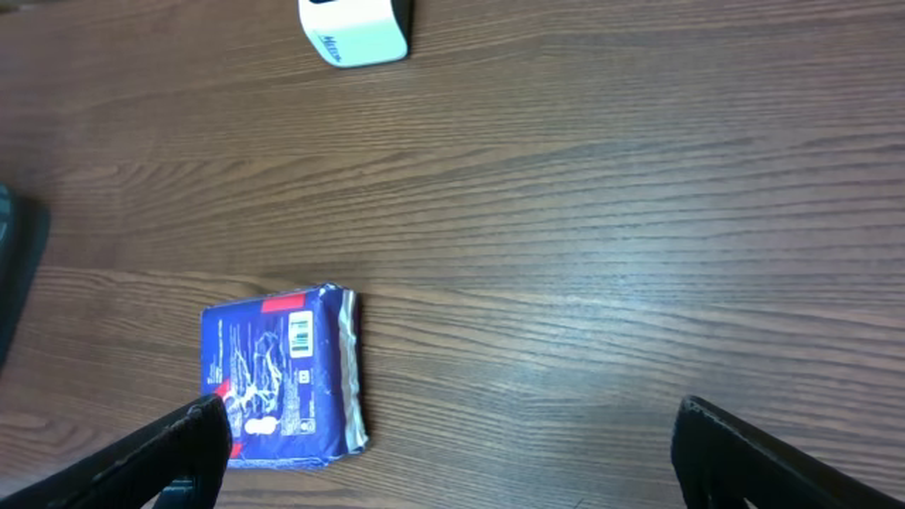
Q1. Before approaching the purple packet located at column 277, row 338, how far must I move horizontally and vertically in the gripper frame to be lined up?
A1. 130 millimeters to the left, 131 millimeters down.

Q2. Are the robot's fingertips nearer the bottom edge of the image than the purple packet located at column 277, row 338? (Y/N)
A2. Y.

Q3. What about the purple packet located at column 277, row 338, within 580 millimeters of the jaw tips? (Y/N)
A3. Y.

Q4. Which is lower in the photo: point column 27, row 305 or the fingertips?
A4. The fingertips.

